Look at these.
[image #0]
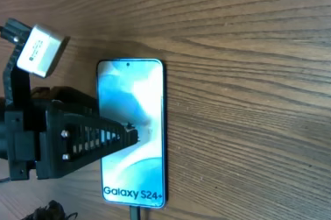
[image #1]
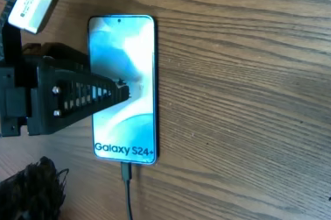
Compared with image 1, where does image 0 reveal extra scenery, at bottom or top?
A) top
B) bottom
A
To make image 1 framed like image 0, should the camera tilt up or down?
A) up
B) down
A
